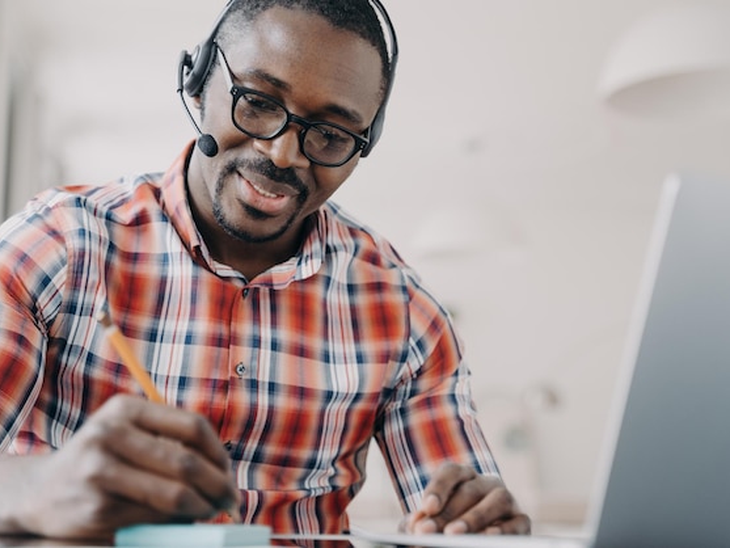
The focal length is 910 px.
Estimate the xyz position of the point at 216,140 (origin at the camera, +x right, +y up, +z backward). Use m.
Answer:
(-0.19, 0.17, -1.16)

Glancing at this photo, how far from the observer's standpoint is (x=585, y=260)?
723cm

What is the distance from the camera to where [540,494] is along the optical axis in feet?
20.7

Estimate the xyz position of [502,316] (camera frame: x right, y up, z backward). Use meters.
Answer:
(1.07, -0.33, -7.02)

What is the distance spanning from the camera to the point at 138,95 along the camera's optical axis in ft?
15.6

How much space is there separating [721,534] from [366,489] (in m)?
6.08

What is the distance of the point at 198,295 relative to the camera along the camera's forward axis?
43.8 inches

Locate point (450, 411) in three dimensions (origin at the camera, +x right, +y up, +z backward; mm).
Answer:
(112, -180, -1187)

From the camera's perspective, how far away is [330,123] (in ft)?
3.74

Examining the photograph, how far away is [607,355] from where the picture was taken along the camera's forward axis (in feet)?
23.3

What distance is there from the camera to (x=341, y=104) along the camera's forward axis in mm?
1133

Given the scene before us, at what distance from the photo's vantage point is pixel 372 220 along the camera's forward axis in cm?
704

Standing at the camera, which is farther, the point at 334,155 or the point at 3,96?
the point at 3,96

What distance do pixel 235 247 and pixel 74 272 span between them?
0.23 meters

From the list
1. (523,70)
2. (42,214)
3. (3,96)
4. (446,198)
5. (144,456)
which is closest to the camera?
(144,456)

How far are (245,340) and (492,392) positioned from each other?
5961 millimetres

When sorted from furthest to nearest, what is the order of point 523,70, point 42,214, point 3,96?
1. point 523,70
2. point 3,96
3. point 42,214

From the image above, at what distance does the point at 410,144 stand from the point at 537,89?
1084 millimetres

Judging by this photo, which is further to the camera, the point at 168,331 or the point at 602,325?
the point at 602,325

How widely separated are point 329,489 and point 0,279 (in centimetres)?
46

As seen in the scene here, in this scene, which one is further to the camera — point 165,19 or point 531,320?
point 531,320

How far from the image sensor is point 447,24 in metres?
3.94

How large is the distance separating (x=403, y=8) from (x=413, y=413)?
114 inches
